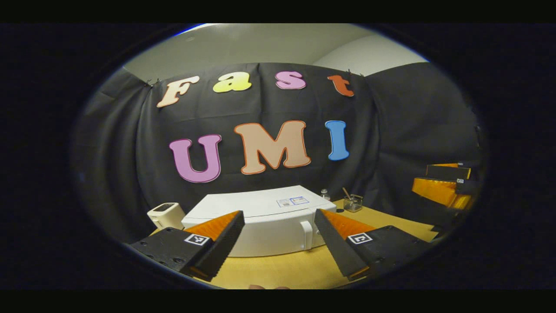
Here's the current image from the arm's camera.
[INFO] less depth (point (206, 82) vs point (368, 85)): point (206, 82)
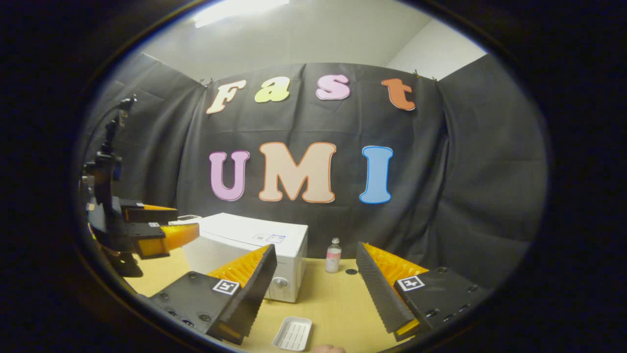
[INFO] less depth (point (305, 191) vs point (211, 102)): point (305, 191)
